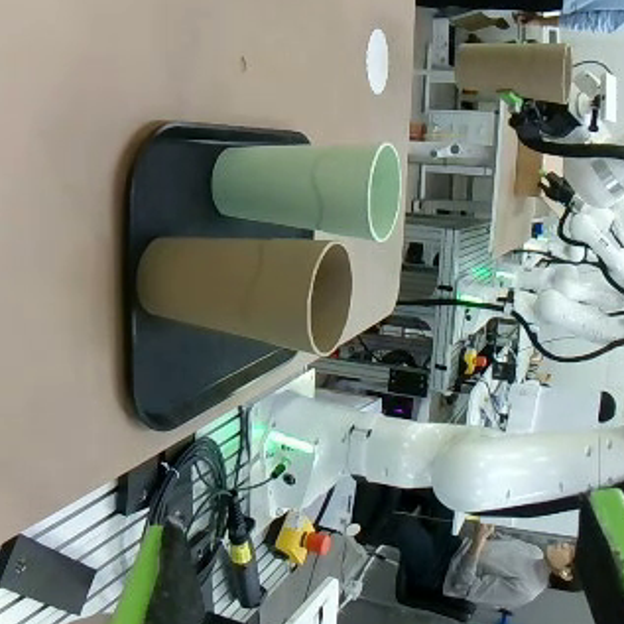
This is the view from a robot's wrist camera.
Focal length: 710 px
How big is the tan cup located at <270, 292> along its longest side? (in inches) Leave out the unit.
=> 6.7
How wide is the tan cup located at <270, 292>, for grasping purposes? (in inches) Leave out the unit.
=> 2.9
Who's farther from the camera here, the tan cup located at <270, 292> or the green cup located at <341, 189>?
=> green cup
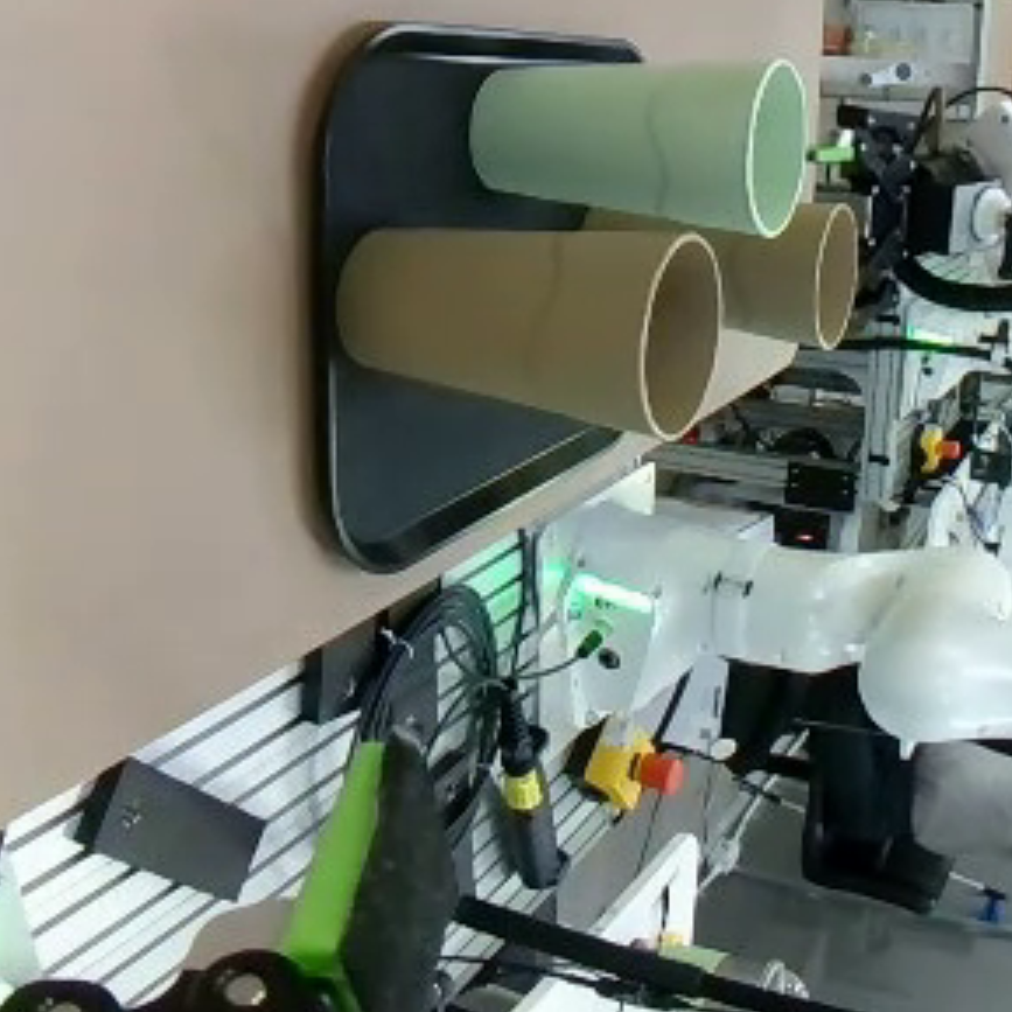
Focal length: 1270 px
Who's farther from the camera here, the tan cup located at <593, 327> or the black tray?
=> black tray
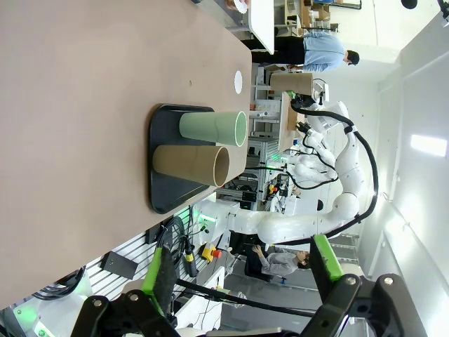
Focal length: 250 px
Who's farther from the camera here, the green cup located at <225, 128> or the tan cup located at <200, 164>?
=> green cup
